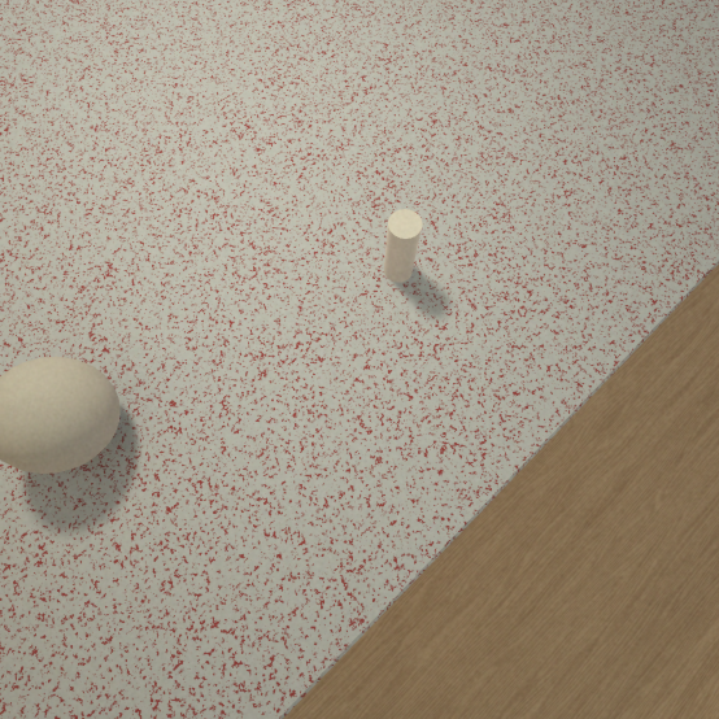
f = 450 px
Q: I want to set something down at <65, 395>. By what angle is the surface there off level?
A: 40°
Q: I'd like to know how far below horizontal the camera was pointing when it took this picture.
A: 73°
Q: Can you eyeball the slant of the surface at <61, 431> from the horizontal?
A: 49°
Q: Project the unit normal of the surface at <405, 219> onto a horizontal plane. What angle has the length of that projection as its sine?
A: 0°
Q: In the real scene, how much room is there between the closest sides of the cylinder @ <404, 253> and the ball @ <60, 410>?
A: 19.0 centimetres
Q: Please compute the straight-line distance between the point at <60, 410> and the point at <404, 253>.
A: 21.3 centimetres
